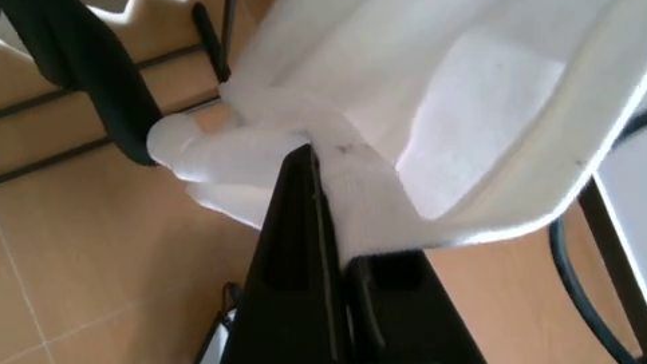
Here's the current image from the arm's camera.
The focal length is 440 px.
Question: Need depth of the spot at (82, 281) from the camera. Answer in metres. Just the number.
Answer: 1.122

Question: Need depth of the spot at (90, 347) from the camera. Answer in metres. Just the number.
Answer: 1.110

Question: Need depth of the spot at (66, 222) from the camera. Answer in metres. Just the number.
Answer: 1.127

